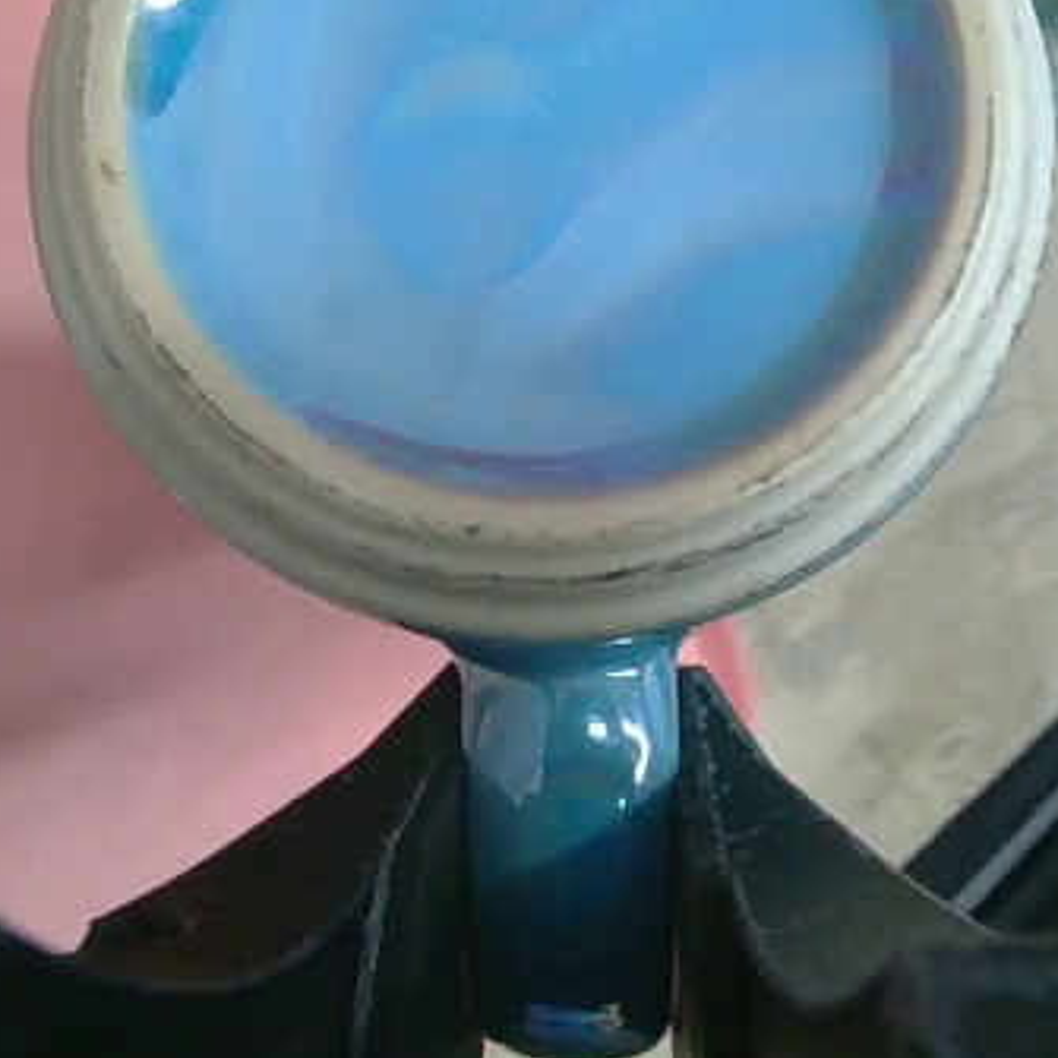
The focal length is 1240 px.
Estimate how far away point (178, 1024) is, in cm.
4.2
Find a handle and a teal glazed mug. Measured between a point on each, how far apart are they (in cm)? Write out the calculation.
Handle: pixel (573, 724), depth ≈ 10.3 cm
Teal glazed mug: pixel (544, 131), depth ≈ 9.7 cm
Offset across the image ≈ 4.8 cm
Depth offset = 10.3 - 9.7 = 0.6 cm
Total distance = sqrt(offset across the image^2 + depth offset^2) = sqrt(4.8^2 + 0.6^2) = 4.8 cm
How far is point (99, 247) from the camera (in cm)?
9.3
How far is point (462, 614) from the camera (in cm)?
9.3
